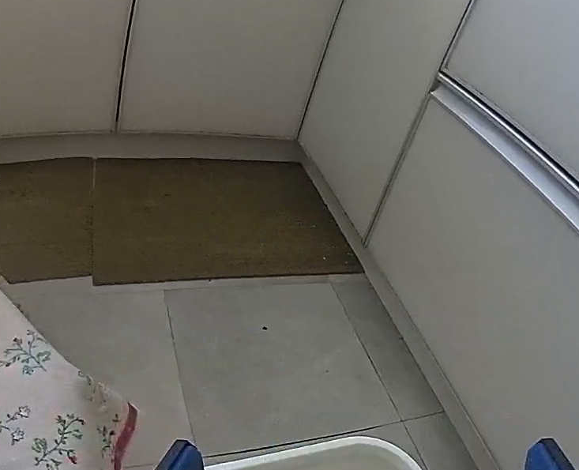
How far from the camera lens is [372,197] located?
0.790 m

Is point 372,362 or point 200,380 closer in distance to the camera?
point 200,380

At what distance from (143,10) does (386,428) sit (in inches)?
32.08

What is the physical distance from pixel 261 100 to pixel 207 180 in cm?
19.9

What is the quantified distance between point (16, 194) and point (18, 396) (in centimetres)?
69.3

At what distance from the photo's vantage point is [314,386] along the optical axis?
25.99 inches

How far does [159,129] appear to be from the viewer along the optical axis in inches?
38.33

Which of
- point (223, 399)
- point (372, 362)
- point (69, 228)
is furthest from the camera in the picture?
point (69, 228)

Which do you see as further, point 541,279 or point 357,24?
point 357,24

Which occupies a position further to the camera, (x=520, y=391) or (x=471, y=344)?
(x=471, y=344)

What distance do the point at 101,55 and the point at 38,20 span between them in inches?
5.90

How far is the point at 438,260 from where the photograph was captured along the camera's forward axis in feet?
2.060

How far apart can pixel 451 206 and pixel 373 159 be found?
213mm

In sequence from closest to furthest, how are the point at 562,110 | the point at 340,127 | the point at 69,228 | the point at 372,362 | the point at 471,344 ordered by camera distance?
the point at 562,110
the point at 471,344
the point at 372,362
the point at 69,228
the point at 340,127

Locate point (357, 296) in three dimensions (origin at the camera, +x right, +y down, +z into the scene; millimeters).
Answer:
(118, 107, 838)

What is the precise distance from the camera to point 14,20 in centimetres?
72.0

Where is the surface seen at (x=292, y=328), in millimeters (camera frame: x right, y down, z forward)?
(4, 142, 741)

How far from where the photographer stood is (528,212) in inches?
19.01

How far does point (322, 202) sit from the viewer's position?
1.048 metres

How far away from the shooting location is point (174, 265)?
796 mm

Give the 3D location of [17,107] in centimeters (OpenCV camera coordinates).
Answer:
(-53.5, -26.9, 82.9)

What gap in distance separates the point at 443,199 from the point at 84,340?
20.75 inches

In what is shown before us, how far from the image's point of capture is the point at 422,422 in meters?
0.643
